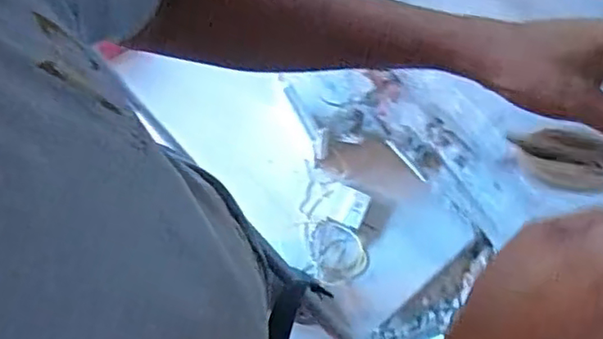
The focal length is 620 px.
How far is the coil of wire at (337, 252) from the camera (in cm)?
146.3
